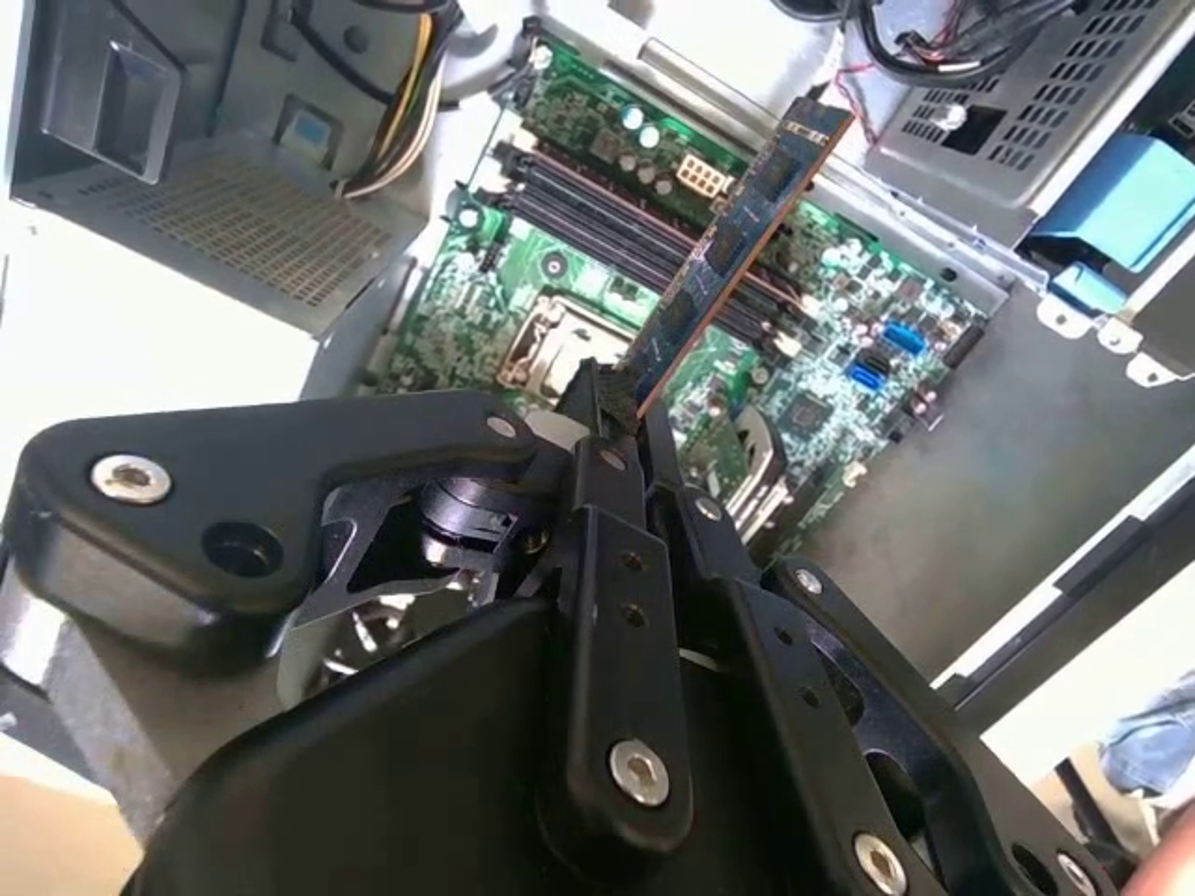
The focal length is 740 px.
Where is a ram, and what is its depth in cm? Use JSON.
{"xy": [740, 243], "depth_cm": 14.4}
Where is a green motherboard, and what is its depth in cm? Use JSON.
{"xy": [542, 282], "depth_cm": 34.6}
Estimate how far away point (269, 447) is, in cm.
8.1
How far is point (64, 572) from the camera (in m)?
0.06
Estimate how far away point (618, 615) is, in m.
0.08
